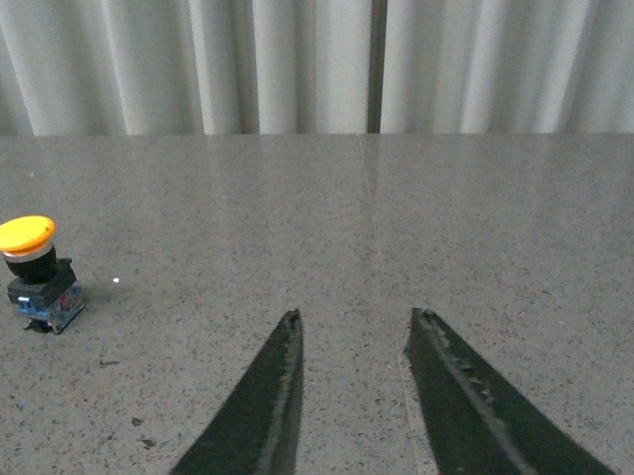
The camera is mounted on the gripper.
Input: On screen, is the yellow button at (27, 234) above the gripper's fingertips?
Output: Yes.
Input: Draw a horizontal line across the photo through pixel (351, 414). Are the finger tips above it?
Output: Yes.
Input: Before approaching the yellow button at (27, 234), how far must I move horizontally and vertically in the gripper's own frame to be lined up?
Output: Move 18.5 cm to the left and 8.5 cm down.
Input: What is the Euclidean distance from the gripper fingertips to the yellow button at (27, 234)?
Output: Around 26.7 cm to the yellow button at (27, 234).
